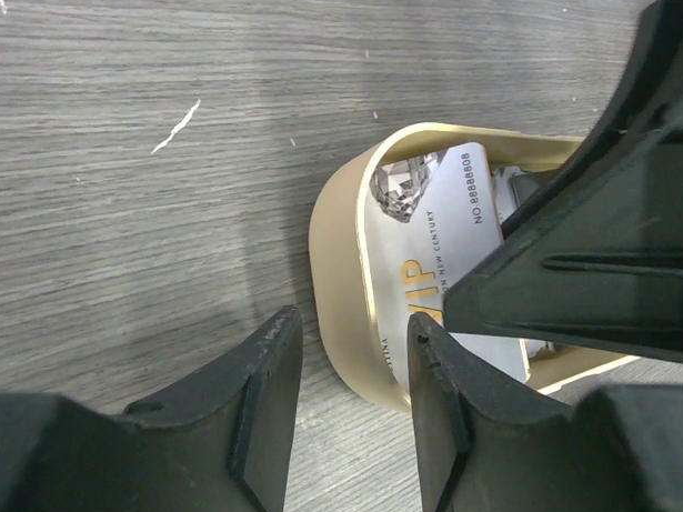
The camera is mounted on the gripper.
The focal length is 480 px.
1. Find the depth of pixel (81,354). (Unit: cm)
About 14.1 centimeters.
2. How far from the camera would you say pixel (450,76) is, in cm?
About 23.2 centimeters from the camera.
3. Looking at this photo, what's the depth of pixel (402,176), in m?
Maybe 0.174 meters.
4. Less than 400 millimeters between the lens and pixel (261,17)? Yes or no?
Yes
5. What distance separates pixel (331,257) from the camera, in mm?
The depth is 156 millimeters.
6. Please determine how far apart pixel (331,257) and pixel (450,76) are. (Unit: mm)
I'd say 129 millimeters.
